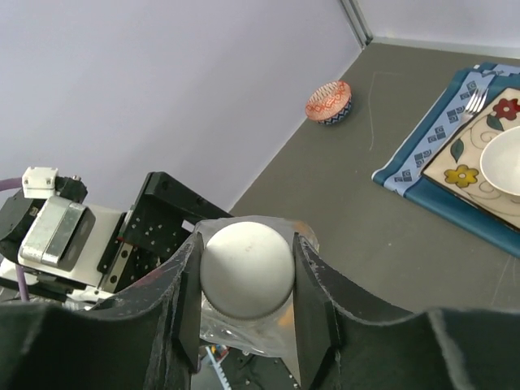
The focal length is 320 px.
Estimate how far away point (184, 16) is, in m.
0.65
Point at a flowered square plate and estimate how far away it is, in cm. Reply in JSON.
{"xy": [453, 168], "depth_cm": 54.0}
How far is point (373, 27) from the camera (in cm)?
84.4
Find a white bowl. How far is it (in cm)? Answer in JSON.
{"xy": [500, 154], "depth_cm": 46.0}
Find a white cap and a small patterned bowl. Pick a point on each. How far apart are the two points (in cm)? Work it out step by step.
White cap: at (246, 263), depth ≈ 12.4 cm
Small patterned bowl: at (329, 105), depth ≈ 77.8 cm
Offset across the image ≈ 30.7 cm
Depth offset = 77.8 - 12.4 = 65.4 cm
Straight-line distance = √(offset across the image² + depth offset²) = √(30.7² + 65.4²) = 72.2 cm
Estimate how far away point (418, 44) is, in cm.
74.6
